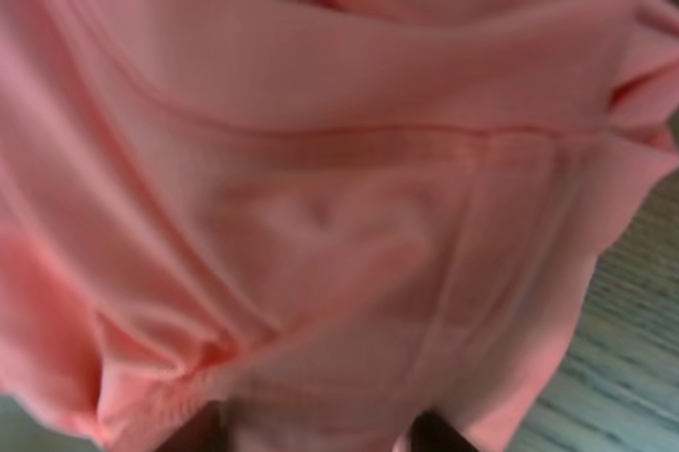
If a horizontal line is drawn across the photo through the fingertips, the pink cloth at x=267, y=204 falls above it.
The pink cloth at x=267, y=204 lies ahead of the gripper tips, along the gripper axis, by 1.7 centimeters.
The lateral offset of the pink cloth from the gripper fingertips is 1.0 centimeters to the left.
